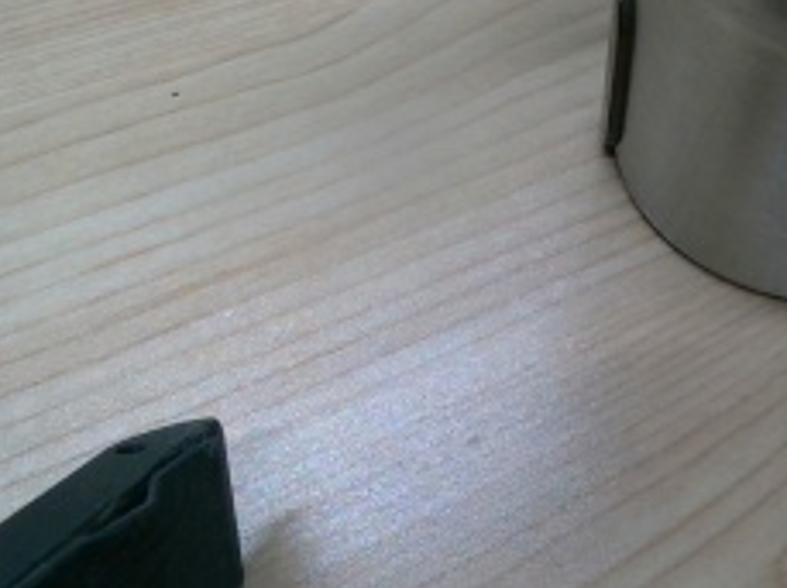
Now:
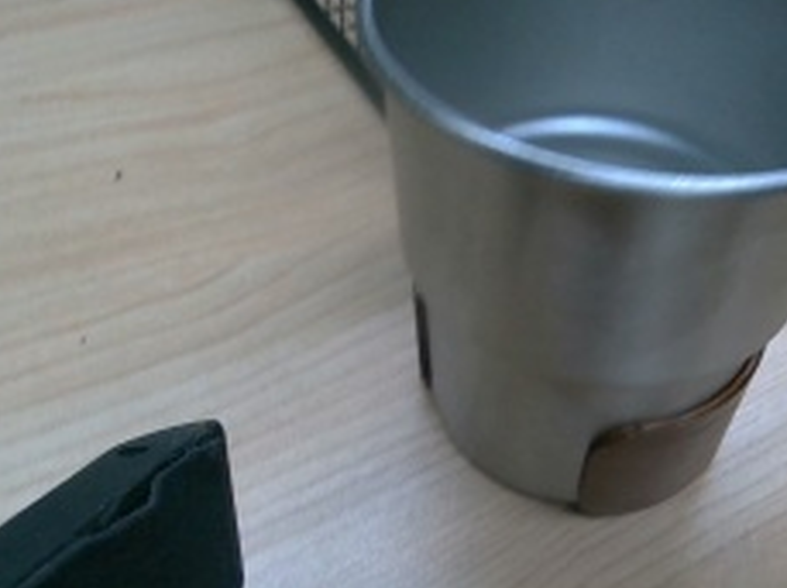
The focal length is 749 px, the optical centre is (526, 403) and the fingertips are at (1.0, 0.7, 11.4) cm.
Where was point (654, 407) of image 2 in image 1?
out of view
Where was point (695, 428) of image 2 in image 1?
out of view
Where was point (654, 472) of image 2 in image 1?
out of view
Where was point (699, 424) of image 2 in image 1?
out of view
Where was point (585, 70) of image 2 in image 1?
out of view
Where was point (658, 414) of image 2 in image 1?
out of view
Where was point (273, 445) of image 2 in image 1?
[413, 221]
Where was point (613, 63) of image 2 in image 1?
out of view
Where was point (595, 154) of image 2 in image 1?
out of view
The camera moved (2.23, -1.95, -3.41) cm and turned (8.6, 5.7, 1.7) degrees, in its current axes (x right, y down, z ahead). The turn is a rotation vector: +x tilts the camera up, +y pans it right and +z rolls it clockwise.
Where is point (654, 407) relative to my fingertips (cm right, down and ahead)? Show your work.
Same point in image 1: out of view, so can't triangulate
Depth by eye ≈ 12.6 cm
Right of the camera = (x - centre x) * depth / focal length = (654 - 526) * 12.6 / 749 = 2.2 cm
Down from the camera = (y - centre y) * depth / focal length = (407 - 403) * 12.6 / 749 = 0.1 cm
Offset = (right, down, depth) - fingertips = (2.2, 0.1, 12.6) - (1.0, 0.7, 11.4) = (1.2, -0.6, 1.2) cm
Between the fingers? maybe
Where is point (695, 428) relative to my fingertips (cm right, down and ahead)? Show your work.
Same point in image 1: out of view, so can't triangulate
Depth by eye ≈ 13.4 cm
Right of the camera = (x - centre x) * depth / focal length = (695 - 526) * 13.4 / 749 = 3.0 cm
Down from the camera = (y - centre y) * depth / focal length = (428 - 403) * 13.4 / 749 = 0.4 cm
Offset = (right, down, depth) - fingertips = (3.0, 0.4, 13.4) - (1.0, 0.7, 11.4) = (2.0, -0.3, 2.0) cm
Between the fingers? no
